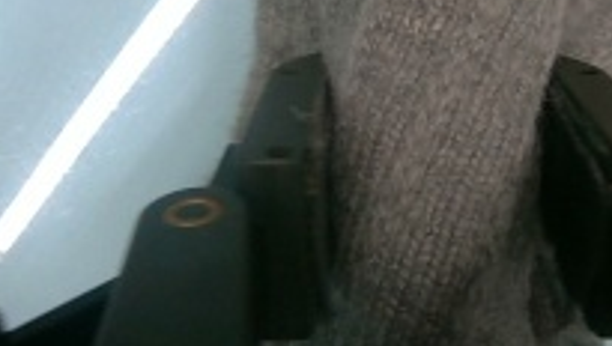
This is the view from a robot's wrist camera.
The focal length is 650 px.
Q1. Depth-wise, the knitted sock located at (x=431, y=132) or point (x=141, y=108): which comes first?
A: the knitted sock located at (x=431, y=132)
B: point (x=141, y=108)
A1. A

Q2. Depth-wise, point (x=398, y=76) or point (x=49, y=246): which comes first?
A: point (x=398, y=76)
B: point (x=49, y=246)
A2. A

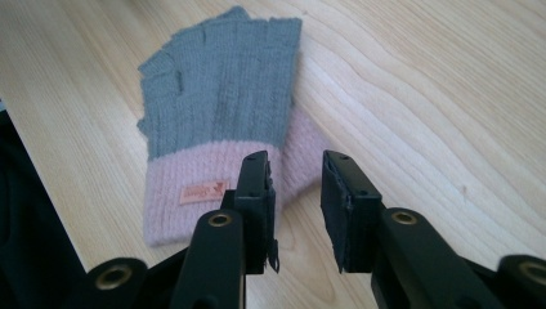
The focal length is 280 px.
Q3. Depth-wise, point (x=116, y=282) or the pink cuff located at (x=193, y=193): which comes first?
A: the pink cuff located at (x=193, y=193)
B: point (x=116, y=282)
A3. B

Q4. Depth-wise, point (x=464, y=52) or point (x=210, y=233): which comes first?
A: point (x=210, y=233)
B: point (x=464, y=52)
A4. A

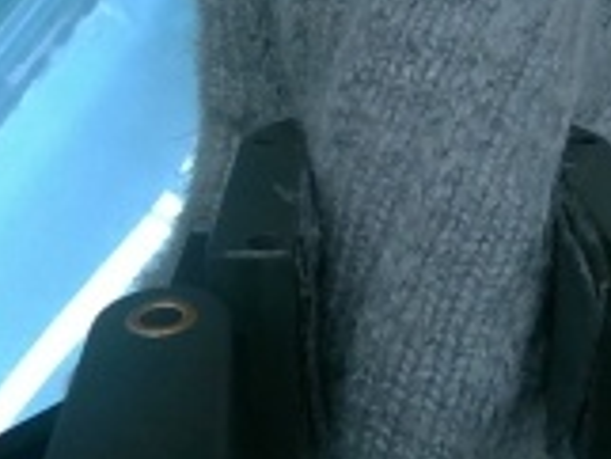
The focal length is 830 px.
Q5. Depth-wise, the blue basket located at (x=20, y=100) or point (x=404, y=358): which comes first?
A: the blue basket located at (x=20, y=100)
B: point (x=404, y=358)
A5. B

Q6. Depth-wise, point (x=244, y=259) or point (x=187, y=81): which comes first?
A: point (x=187, y=81)
B: point (x=244, y=259)
A6. B

